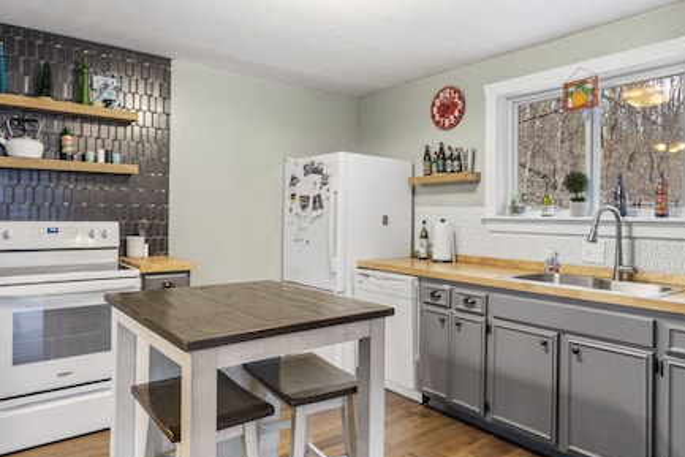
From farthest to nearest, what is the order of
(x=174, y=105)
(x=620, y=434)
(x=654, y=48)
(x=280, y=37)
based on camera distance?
(x=174, y=105) > (x=280, y=37) > (x=654, y=48) > (x=620, y=434)

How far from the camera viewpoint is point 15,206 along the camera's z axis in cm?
313

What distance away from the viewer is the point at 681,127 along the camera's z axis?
8.72ft

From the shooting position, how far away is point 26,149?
3.05m

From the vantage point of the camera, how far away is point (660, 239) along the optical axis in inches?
102

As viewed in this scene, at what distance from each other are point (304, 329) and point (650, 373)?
1.56 m

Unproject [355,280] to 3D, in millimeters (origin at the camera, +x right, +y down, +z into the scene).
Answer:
(99, 386, 3654)

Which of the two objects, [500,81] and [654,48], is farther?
[500,81]

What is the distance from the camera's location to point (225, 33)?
3.15 meters

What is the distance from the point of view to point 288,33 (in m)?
3.13

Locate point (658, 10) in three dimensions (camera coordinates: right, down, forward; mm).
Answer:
(1724, -1187, 2596)

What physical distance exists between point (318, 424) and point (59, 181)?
226cm

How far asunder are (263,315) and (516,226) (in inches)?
87.3

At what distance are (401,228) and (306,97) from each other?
149cm

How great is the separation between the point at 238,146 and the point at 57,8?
153 cm

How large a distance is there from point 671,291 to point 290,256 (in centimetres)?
274

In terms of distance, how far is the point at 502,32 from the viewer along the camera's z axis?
299 cm

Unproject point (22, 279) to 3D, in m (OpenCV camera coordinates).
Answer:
(-1.64, 0.26, 2.64)

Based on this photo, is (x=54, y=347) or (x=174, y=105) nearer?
(x=54, y=347)

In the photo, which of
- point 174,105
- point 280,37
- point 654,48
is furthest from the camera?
point 174,105

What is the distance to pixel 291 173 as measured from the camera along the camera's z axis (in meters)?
4.17

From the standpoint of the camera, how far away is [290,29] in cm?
305
